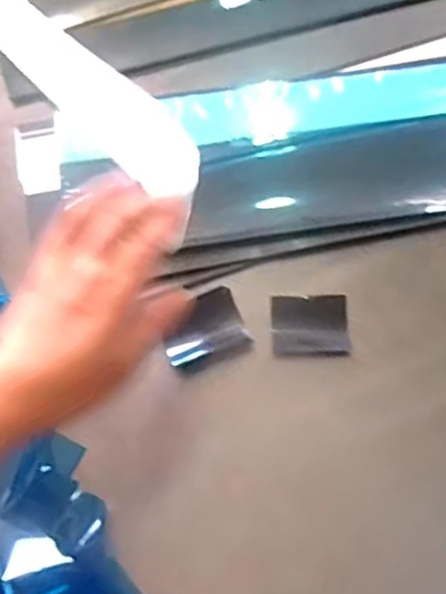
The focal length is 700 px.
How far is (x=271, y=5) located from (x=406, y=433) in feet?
1.420

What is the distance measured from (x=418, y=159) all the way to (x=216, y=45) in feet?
0.723

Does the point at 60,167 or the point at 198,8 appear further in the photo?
the point at 198,8

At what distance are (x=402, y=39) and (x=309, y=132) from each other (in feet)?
0.461

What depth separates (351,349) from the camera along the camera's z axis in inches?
21.24

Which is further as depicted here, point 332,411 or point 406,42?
point 406,42

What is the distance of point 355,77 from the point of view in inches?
25.91

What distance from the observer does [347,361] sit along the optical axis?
0.537 m

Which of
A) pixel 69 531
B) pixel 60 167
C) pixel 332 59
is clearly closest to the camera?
pixel 69 531

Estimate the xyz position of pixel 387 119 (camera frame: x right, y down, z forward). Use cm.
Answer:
(14.8, -16.1, 64.0)

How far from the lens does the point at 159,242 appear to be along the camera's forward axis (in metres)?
0.401

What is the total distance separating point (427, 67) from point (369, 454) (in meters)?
0.368

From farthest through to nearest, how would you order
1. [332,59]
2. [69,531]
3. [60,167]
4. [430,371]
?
[332,59]
[60,167]
[430,371]
[69,531]

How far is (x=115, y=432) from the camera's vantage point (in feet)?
1.693

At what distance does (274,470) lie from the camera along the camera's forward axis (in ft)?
1.686

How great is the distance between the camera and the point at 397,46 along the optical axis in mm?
670

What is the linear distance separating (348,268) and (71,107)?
0.941 ft

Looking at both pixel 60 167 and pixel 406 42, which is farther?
pixel 406 42

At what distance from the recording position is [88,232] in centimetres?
40.0

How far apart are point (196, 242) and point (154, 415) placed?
14.3 centimetres

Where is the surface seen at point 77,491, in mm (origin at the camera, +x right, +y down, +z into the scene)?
(-104, 139, 495)

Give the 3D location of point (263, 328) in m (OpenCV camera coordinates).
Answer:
(0.031, 0.024, 0.544)

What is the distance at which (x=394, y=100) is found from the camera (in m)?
0.647
